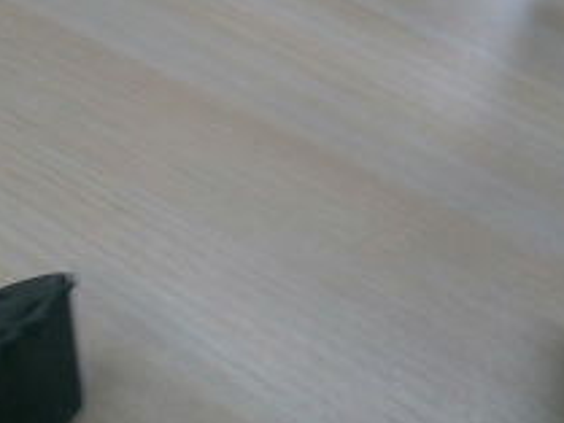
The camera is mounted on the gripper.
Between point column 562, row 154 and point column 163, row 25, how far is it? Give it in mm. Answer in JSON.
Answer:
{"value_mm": 100}
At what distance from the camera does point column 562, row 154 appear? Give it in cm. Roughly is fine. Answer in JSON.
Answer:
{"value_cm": 13}
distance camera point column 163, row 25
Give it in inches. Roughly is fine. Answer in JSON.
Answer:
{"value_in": 6}
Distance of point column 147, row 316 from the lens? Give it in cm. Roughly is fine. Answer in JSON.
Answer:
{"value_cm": 11}
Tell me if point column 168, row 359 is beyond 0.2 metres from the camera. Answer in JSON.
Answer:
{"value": false}
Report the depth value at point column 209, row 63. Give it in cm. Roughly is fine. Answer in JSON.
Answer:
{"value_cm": 14}
